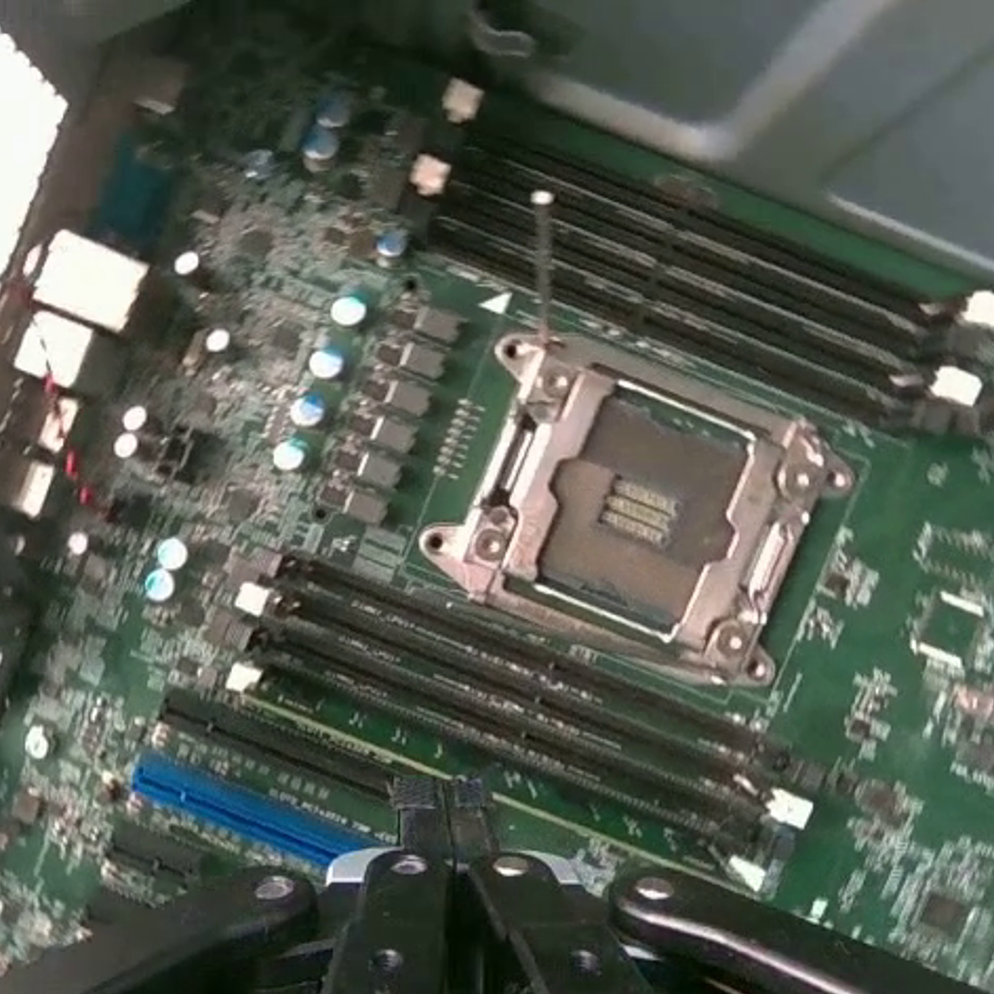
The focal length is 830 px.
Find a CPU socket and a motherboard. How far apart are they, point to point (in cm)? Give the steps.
CPU socket: at (637, 521), depth ~ 22.3 cm
Motherboard: at (519, 458), depth ~ 22.1 cm
Gap in the image plane ~ 3.6 cm
Depth gap = 22.3 - 22.1 = 0.2 cm
Distance = sqrt(gap in the image plane**2 + depth gap**2) = sqrt(3.6**2 + 0.2**2) = 3.6 cm
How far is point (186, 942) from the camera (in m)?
0.082
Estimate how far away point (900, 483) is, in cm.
22.3
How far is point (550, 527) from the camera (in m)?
0.221
